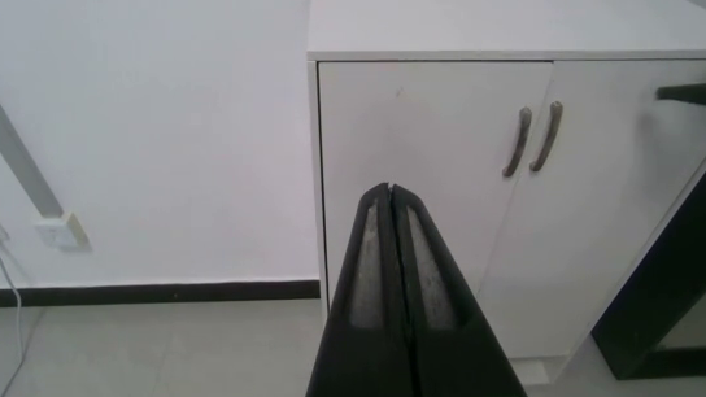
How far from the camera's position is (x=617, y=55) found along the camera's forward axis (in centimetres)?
45.4

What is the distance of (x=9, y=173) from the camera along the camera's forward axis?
2.757 feet

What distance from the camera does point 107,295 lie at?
3.539ft

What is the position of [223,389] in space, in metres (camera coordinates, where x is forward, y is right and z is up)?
(0.953, -0.299, -0.442)

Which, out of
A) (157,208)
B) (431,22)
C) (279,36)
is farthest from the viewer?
(157,208)

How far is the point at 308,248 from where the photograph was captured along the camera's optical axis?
102.0cm

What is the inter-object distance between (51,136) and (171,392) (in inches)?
23.67

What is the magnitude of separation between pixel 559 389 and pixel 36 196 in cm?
123.7

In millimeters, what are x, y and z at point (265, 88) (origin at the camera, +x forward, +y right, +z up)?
(756, -156, 194)

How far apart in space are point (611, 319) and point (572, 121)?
27.72 inches

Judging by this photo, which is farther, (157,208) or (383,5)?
(157,208)

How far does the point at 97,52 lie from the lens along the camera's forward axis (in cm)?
70.4

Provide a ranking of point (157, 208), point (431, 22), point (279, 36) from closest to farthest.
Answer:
point (431, 22)
point (279, 36)
point (157, 208)

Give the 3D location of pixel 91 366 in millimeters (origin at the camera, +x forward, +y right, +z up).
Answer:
(990, -628, -404)

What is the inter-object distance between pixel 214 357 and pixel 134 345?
0.208 metres

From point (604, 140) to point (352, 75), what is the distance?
0.329 metres

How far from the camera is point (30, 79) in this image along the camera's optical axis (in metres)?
0.726

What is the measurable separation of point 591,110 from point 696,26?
176 millimetres

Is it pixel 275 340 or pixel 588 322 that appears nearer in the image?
pixel 588 322

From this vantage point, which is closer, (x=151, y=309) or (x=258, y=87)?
(x=258, y=87)

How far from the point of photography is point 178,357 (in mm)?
1009

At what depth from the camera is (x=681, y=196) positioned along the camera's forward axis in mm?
599

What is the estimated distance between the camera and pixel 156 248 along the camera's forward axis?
0.998 meters
